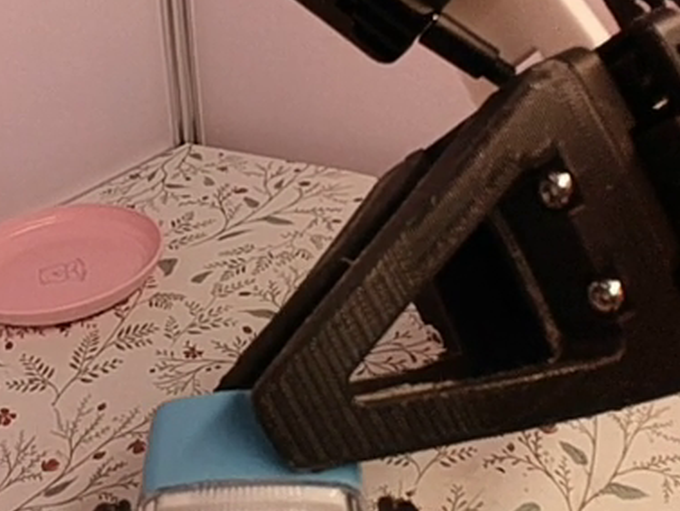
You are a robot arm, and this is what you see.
- Judging by depth only, is the spot at pixel [145, 327] nearer to the viewer than the spot at pixel [233, 80]? Return a boolean.
- True
- What's the distance between the spot at pixel [634, 111] and the spot at pixel [211, 208]?
- 22.4 inches.
- What's the z-distance of the spot at pixel [179, 307] from the camera?
- 18.9 inches.
- does the spot at pixel [211, 208] sit closer to the lens than the spot at pixel [635, 139] does
Return a boolean.
- False
- Which is at less depth: the spot at pixel [634, 111] or the spot at pixel [208, 251]?
- The spot at pixel [634, 111].
- Roughly how far is the spot at pixel [208, 251] from the spot at pixel [145, 327] in the actual scene?
- 5.0 inches.
- Please compute the straight-line distance between the spot at pixel [233, 80] and the spot at pixel [179, 307].
- 16.9 inches.
